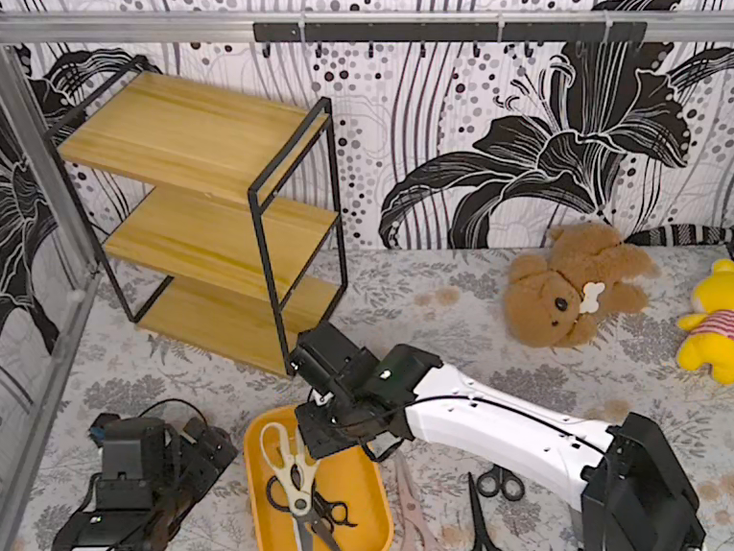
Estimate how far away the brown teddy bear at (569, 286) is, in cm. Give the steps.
Edges: (505, 325), (633, 247)
Real size ≈ 22.7 cm
Size in the image = sqrt((633 - 505)^2 + (325 - 247)^2) = 150 px
Focal length ≈ 700 px
Distance from the camera = focal length * real size / size in the image = 700 * 22.7 / 150 = 105.9 cm
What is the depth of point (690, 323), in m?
1.090
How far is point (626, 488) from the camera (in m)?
0.529
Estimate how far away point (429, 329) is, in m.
1.132
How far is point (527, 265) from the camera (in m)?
1.098
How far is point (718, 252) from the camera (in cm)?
123.6
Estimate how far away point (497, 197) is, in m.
1.196
